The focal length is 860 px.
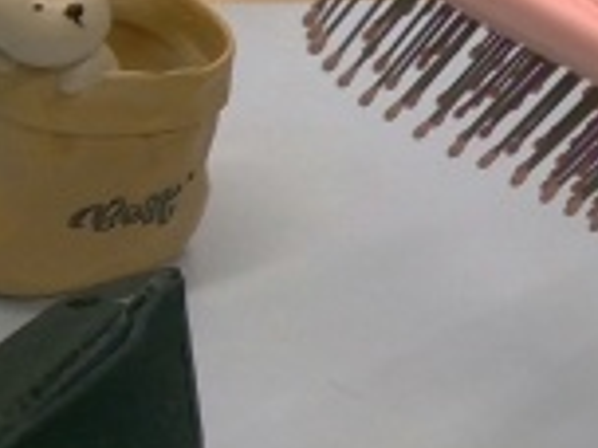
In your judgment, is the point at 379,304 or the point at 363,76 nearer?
the point at 379,304

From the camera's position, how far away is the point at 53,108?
0.781 ft

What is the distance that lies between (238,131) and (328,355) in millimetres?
131

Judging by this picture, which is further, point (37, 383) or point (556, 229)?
point (556, 229)

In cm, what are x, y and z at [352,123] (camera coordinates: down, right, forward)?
(-4.8, 2.6, 41.5)

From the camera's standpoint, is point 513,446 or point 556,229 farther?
point 556,229

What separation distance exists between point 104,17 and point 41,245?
7.0cm

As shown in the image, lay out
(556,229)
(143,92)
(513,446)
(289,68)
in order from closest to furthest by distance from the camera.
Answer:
(143,92) < (513,446) < (556,229) < (289,68)

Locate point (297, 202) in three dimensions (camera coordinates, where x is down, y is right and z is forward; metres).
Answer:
(-0.009, 0.001, 0.353)

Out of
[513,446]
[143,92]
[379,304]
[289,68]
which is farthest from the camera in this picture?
[289,68]

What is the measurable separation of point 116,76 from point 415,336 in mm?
133

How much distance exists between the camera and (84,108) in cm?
24.0

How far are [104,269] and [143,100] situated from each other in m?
0.06

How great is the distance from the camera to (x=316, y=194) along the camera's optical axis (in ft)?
1.18

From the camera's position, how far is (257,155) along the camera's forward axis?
37.3 cm

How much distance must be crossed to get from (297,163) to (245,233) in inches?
2.35

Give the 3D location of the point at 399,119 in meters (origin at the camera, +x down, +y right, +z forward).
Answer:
(-0.052, 0.051, 0.430)

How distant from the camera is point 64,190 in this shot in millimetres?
253

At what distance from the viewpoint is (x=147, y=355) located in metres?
0.09

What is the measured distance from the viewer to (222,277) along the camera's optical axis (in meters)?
0.31

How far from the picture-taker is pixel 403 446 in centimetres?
26.2

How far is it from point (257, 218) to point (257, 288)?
41 millimetres

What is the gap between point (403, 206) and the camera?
1.208 ft
